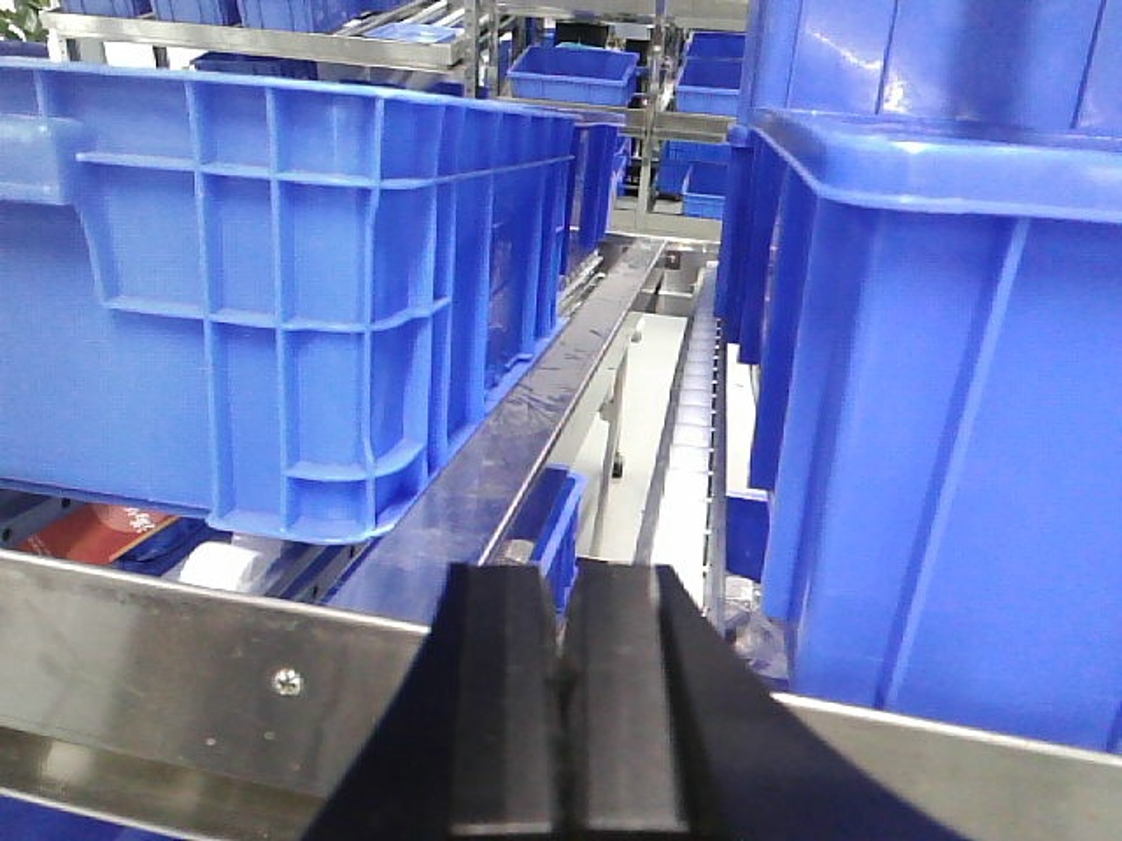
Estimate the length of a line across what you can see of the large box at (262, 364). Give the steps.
Real span ≈ 15.9 cm
Edge pixels: (246, 531), (290, 81)
Apparent span = √((290 − 246)² + (531 − 81)²) = 452 px
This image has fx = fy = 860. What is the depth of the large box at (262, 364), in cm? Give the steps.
Depth = focal length × real span ÷ apparent span = 860 × 15.9 ÷ 452 = 30.3 cm
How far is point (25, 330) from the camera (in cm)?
32.2
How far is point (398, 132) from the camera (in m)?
0.290
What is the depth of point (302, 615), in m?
0.254
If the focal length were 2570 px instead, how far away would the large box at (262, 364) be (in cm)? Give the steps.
Depth = focal length × real span ÷ apparent span = 2570 × 15.9 ÷ 452 = 90.4 cm
